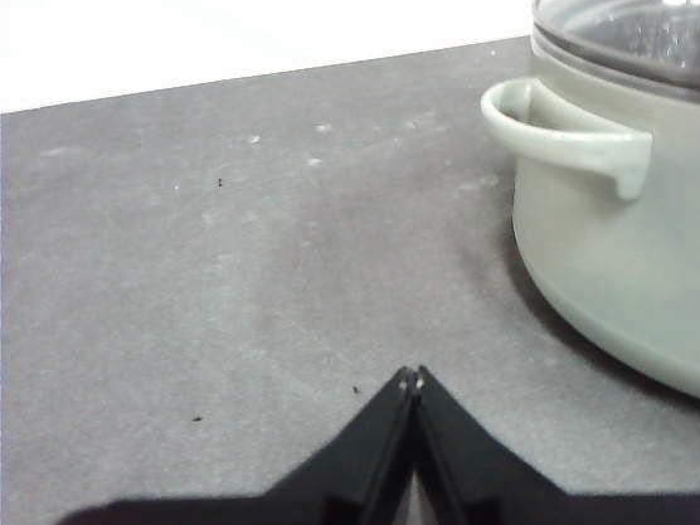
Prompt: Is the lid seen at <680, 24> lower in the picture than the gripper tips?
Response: no

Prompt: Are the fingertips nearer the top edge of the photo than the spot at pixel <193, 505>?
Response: yes

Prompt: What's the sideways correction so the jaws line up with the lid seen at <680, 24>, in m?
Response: right 0.148

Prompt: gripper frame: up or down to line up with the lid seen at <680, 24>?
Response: up

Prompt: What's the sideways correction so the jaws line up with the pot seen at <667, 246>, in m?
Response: right 0.091

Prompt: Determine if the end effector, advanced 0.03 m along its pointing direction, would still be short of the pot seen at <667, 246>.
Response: yes

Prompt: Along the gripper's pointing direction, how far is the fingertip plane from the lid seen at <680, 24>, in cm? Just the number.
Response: 23.1

